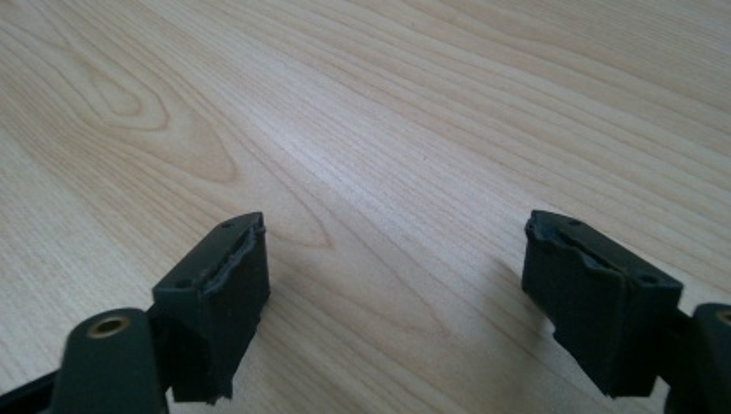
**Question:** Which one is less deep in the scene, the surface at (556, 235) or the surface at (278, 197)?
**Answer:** surface at (556, 235)

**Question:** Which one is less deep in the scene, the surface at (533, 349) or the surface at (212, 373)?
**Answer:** surface at (212, 373)

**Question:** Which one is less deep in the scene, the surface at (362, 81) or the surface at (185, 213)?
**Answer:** surface at (185, 213)

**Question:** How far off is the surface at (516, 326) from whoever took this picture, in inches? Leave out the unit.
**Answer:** 4.0

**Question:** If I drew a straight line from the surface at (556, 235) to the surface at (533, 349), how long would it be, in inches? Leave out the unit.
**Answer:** 1.4

